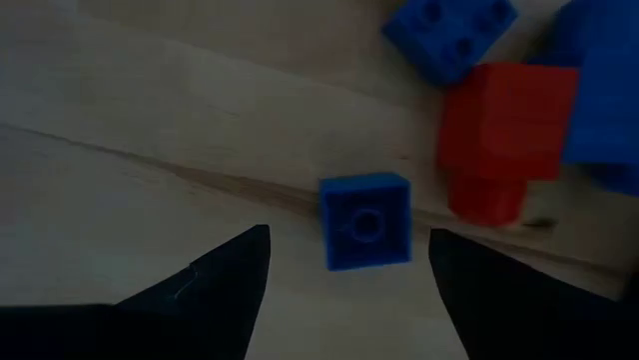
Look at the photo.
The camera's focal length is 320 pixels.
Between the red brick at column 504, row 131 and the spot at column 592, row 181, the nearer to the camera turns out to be the red brick at column 504, row 131.
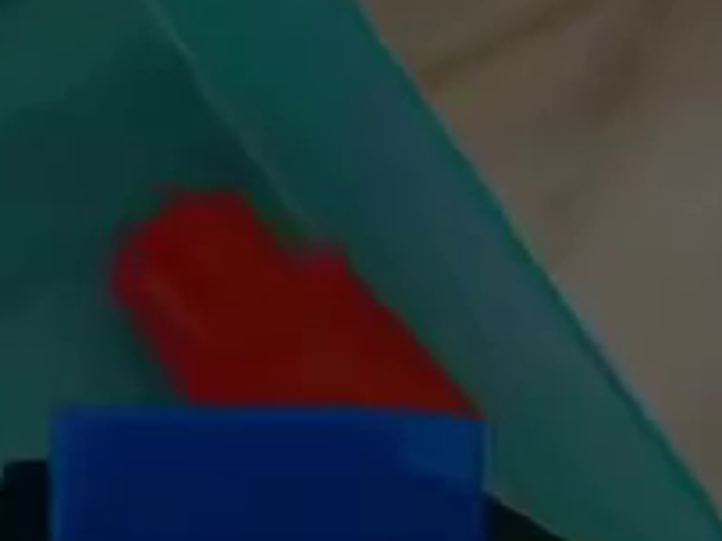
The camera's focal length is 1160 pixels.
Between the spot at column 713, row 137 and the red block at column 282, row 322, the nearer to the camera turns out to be the red block at column 282, row 322.
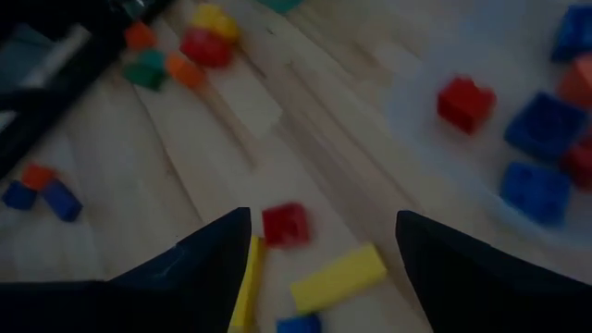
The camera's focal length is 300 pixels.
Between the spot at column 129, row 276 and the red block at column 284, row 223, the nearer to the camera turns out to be the spot at column 129, row 276.
